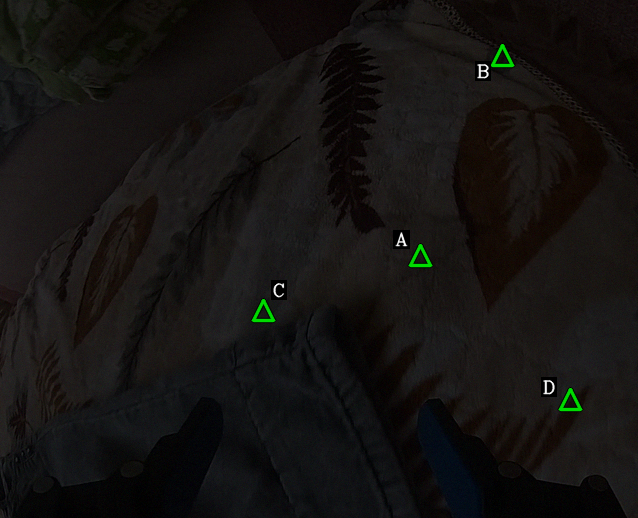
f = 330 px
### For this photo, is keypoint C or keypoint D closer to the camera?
keypoint D

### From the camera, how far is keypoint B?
22.5 centimeters

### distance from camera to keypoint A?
17.9 centimeters

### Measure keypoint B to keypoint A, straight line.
21.9 centimeters

